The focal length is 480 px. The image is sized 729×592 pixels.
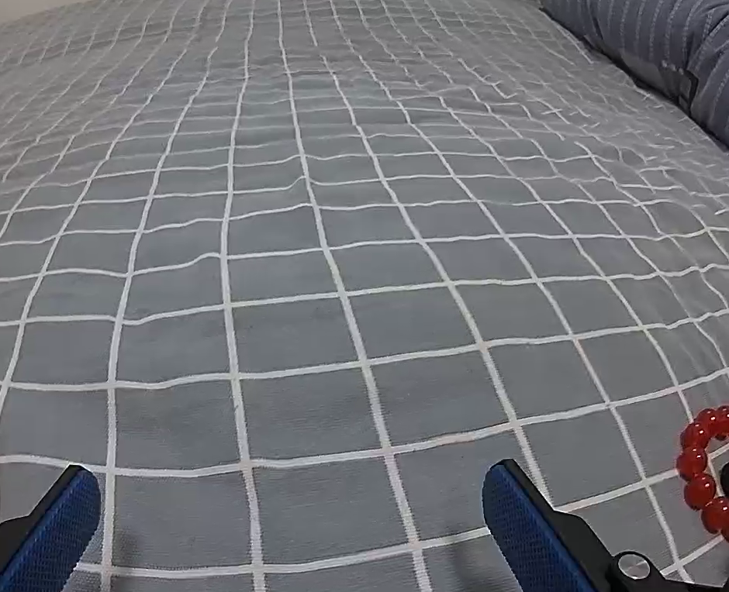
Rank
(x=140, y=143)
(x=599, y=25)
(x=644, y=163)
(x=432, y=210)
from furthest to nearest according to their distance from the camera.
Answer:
(x=599, y=25) → (x=644, y=163) → (x=140, y=143) → (x=432, y=210)

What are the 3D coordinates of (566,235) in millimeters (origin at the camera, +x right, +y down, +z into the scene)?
(122, -38, 268)

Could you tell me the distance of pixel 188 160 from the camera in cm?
31.0

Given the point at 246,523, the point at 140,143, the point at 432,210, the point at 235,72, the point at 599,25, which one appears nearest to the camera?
the point at 246,523

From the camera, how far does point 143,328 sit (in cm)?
18.4

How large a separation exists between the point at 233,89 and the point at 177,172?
21.1 cm

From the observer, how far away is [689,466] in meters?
0.157

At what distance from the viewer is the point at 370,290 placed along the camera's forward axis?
21.2cm

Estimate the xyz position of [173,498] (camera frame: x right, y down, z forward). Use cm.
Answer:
(-6.1, 6.5, 13.5)

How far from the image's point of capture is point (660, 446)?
16.6cm

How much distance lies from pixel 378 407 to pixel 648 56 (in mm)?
842

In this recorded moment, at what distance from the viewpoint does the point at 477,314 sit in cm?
20.7

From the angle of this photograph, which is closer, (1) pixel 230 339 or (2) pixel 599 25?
(1) pixel 230 339

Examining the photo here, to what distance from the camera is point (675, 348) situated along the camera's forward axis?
0.209m

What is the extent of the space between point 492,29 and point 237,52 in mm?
498

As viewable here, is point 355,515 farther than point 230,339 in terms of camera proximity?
No

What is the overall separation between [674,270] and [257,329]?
0.842 ft

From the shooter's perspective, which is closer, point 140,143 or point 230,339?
point 230,339

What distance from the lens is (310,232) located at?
0.798 ft

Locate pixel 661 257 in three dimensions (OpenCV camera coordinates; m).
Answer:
(0.196, -0.029, 0.268)

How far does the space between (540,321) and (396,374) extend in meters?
0.077

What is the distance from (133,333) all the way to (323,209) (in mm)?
125

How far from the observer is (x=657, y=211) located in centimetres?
31.4
